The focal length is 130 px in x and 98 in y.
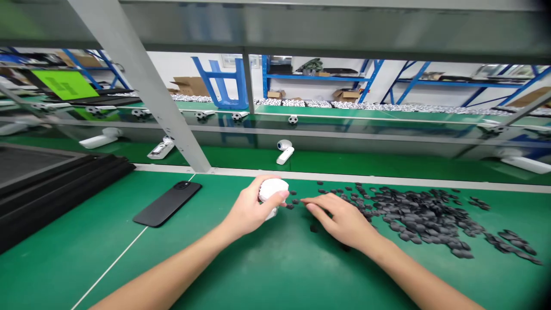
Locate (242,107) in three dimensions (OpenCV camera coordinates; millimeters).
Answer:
(-311, -540, 1118)

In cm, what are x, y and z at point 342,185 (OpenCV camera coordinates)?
(20.1, 12.4, 42.8)

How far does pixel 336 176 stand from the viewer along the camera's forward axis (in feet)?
1.50

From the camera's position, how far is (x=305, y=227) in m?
0.31

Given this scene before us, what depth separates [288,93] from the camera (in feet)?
8.92

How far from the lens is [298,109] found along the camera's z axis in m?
2.17

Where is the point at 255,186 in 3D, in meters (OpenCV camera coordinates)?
(-0.044, 0.075, 0.245)

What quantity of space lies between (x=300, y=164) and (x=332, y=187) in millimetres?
158

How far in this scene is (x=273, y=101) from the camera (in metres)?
2.21

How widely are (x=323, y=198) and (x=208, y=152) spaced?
792mm

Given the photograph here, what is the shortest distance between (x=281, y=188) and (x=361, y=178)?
13.72 inches

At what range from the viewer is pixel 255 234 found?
312mm

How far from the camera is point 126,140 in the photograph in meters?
0.70

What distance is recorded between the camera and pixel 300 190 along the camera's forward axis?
40.3cm

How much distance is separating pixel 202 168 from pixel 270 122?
68.0 cm

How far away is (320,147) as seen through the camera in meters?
0.64

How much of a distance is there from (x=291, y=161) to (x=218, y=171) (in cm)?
27.4

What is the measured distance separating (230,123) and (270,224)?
58.72 inches
